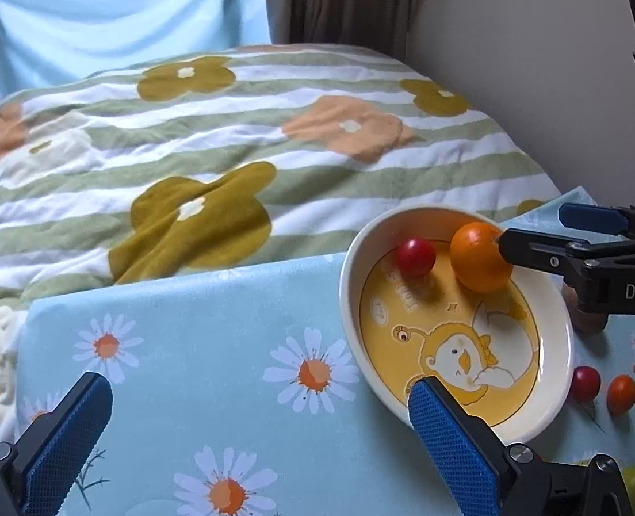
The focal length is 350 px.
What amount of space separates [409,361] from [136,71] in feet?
3.381

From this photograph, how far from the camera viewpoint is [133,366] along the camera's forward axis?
20.4 centimetres

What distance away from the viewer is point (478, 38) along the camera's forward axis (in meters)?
0.931

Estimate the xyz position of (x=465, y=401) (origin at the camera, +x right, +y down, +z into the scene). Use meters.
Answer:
(0.106, 0.096, 0.216)

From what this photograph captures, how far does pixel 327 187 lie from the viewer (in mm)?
603

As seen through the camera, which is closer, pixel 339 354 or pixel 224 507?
pixel 224 507

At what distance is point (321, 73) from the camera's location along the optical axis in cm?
90.6

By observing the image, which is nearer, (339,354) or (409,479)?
(409,479)

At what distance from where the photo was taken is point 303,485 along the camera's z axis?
0.177 metres

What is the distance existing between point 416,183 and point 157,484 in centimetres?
64.0

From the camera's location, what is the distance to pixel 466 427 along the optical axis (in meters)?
0.082

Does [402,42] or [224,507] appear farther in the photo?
[402,42]

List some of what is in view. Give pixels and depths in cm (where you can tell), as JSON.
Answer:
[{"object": "red cherry tomato", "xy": [585, 382]}, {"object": "orange cherry tomato", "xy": [622, 393]}, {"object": "striped floral bed quilt", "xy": [150, 154], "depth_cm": 63.0}, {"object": "daisy-print counter", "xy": [173, 338], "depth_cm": 22.3}]

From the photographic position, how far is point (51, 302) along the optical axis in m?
0.220

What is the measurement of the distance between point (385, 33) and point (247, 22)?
0.558 metres

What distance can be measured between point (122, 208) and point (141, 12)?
96.5 cm

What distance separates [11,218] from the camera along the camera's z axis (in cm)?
49.0

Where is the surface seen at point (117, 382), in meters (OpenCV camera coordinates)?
(-0.129, 0.082, 0.195)
